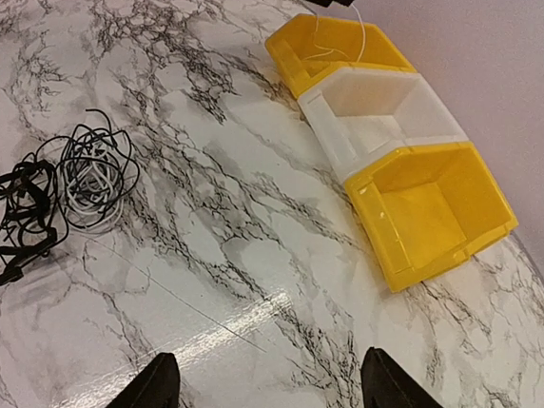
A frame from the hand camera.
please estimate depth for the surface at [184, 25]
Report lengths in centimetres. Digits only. 44.4
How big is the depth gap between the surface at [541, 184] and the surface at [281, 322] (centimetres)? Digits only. 11.1
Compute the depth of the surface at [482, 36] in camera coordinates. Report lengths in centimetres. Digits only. 36.6
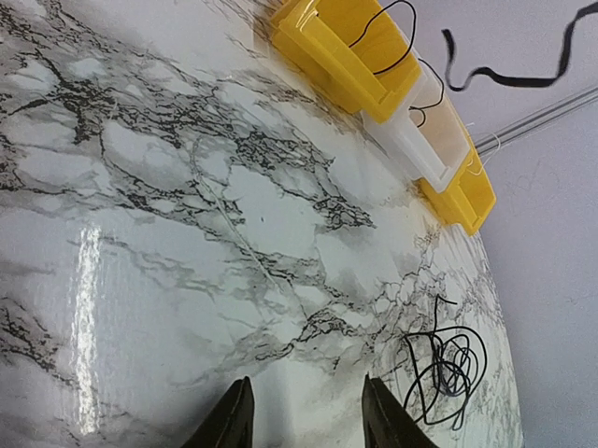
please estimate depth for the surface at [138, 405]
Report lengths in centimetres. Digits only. 7.2
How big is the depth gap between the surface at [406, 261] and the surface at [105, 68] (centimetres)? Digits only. 14.8
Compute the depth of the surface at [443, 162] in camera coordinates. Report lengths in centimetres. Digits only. 32.4
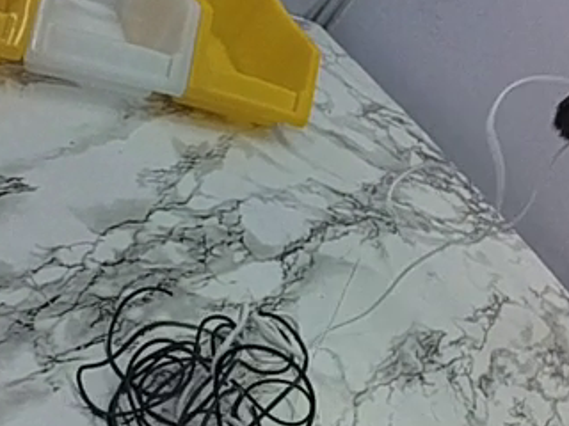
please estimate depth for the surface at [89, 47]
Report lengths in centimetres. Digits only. 37.4
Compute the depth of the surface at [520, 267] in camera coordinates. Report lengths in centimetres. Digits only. 61.5
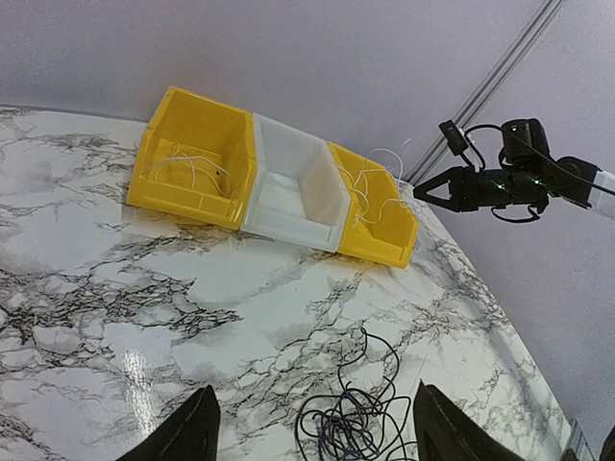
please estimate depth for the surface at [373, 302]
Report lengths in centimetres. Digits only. 40.0
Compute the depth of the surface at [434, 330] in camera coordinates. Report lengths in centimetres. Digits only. 42.2
